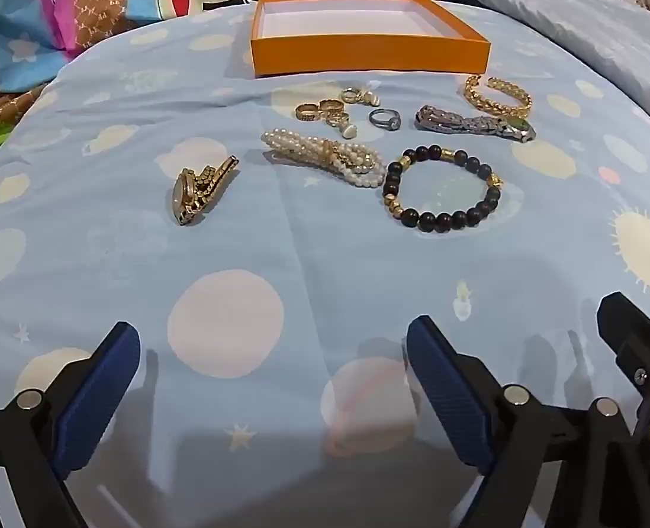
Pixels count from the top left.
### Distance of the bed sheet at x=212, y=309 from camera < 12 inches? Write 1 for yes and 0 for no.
1

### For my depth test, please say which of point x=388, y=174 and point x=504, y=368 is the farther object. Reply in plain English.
That's point x=388, y=174.

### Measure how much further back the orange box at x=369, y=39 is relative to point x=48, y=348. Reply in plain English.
Estimated 4.9 inches.

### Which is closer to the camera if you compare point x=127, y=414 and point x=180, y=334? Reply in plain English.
It's point x=127, y=414.

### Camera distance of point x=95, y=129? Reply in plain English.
Roughly 8.9 inches from the viewpoint.

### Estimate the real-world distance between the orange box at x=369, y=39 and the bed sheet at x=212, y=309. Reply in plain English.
It's about 9.3 inches.

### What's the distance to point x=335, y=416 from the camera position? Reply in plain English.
Estimated at 4.7 inches.

